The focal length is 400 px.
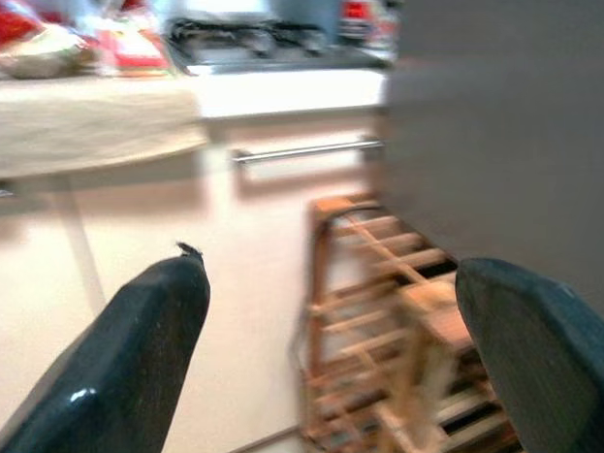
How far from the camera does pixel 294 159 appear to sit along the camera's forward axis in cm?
50.3

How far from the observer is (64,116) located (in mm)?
359

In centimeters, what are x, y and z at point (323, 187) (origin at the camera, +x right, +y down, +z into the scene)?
(3.0, -5.3, 54.4)

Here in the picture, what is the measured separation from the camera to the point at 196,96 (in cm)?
40.3

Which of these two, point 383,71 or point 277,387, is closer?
point 383,71

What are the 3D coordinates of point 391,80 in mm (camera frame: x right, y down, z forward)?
(106, -173, 467)

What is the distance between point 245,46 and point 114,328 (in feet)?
1.737

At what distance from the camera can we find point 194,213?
485 millimetres

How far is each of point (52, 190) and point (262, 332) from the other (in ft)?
1.217

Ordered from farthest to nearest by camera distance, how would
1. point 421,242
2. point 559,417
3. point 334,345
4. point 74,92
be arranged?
point 334,345, point 421,242, point 74,92, point 559,417

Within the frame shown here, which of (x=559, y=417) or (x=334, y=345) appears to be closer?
(x=559, y=417)

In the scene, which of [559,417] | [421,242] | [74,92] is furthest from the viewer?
[421,242]

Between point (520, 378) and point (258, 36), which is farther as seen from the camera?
point (258, 36)

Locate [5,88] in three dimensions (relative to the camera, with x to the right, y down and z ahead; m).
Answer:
(-0.267, -0.124, 0.352)

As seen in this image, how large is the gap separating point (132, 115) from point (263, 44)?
0.220 m

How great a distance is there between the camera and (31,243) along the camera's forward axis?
1.394ft

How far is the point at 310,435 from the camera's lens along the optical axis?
830 mm

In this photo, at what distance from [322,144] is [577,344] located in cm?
46.8

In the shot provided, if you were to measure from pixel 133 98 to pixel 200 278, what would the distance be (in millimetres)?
346

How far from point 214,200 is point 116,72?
0.568 ft

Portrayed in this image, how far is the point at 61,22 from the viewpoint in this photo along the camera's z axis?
391mm

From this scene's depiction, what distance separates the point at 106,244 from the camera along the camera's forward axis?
1.504 ft

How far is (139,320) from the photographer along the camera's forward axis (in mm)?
65
